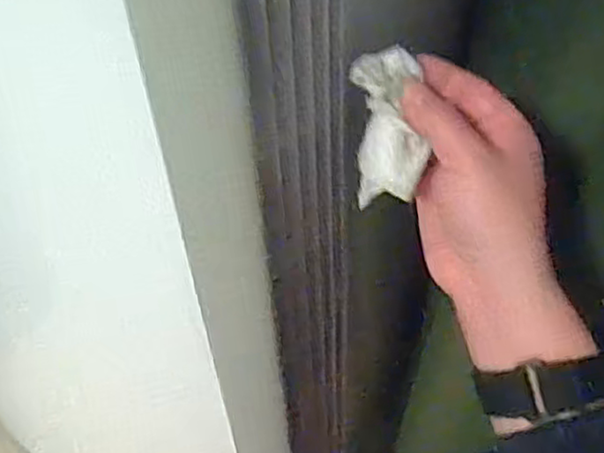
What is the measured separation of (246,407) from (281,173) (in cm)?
20.8

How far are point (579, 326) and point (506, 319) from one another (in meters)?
0.03

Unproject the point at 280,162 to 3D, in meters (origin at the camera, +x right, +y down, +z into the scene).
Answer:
(-0.010, -0.035, 0.388)

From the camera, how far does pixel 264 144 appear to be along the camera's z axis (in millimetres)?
368

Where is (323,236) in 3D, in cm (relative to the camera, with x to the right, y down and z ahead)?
(1.6, 0.6, 46.5)

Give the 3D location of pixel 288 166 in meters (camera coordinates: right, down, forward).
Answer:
(-0.006, -0.034, 0.397)

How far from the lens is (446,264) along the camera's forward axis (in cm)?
34.5

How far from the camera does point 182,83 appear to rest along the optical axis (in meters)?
0.32

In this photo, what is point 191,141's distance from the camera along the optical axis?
34.8 cm

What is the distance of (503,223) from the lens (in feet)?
1.06

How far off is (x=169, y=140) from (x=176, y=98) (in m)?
0.03

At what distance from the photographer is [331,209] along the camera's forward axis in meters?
0.46

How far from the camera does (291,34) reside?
340 mm

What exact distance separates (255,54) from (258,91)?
21 millimetres

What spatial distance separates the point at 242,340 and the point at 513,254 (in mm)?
201

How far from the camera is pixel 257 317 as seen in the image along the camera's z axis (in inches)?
17.26

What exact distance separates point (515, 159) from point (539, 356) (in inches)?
3.73

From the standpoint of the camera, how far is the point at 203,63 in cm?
31.8
